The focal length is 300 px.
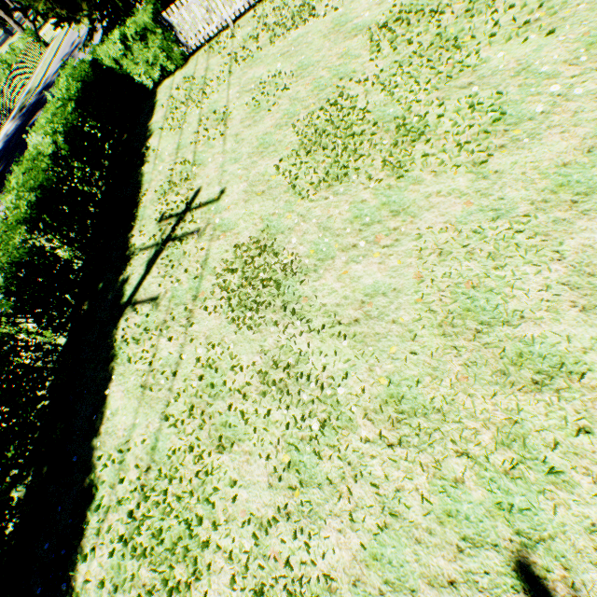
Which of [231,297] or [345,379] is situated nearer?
[345,379]

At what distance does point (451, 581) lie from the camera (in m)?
2.79

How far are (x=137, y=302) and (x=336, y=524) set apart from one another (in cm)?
580

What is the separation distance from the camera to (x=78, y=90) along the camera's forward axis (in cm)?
952

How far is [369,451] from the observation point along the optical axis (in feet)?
11.5

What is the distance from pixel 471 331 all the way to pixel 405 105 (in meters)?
4.20

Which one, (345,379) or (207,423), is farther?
(207,423)

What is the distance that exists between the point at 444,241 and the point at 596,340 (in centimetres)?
190

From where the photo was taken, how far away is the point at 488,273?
3664 mm

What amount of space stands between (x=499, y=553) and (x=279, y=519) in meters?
2.30

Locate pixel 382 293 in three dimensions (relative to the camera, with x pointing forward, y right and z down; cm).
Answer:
(418, 118, -7)

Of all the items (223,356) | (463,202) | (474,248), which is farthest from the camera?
(223,356)

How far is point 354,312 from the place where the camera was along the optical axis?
4262 millimetres

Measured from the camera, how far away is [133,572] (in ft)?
13.9

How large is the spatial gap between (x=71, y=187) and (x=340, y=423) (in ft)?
30.1

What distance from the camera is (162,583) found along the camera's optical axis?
391cm

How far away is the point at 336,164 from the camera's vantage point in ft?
18.3

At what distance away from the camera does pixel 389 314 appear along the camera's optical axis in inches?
158

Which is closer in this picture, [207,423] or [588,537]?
[588,537]

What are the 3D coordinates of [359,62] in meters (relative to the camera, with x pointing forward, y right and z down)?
(6.45, 1.32, -5.11)

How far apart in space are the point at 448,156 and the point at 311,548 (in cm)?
554

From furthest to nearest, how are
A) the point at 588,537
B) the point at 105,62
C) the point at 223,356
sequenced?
the point at 105,62
the point at 223,356
the point at 588,537

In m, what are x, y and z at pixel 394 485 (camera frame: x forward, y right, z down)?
(3.27, 1.05, 2.05)
